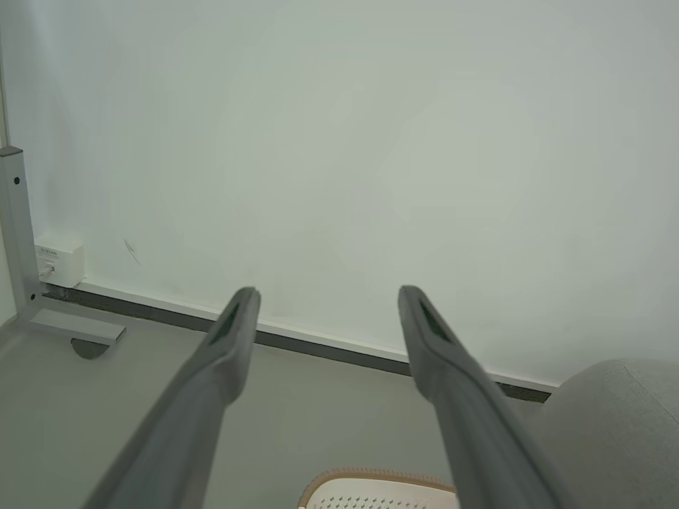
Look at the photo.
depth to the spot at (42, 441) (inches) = 19.0
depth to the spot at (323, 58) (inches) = 22.8
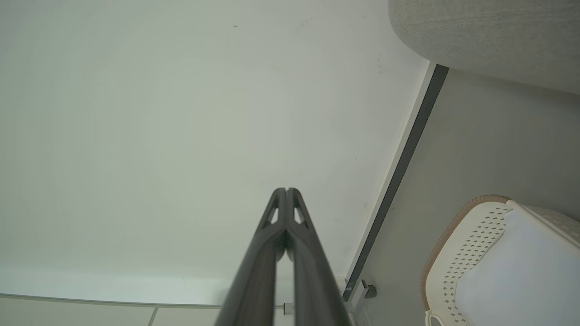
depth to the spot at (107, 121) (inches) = 24.8
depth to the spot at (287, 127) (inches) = 26.5
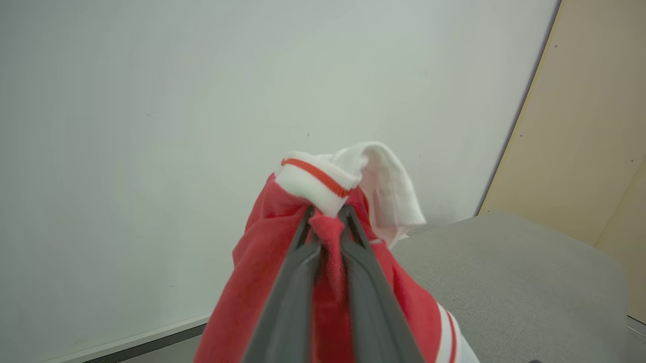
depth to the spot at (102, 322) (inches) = 20.9
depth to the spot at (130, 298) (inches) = 21.6
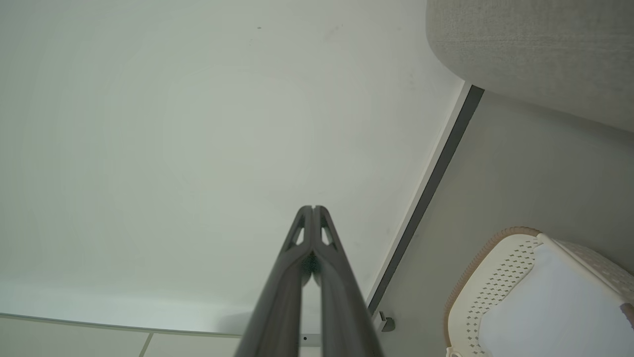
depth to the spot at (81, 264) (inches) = 34.3
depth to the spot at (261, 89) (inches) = 23.6
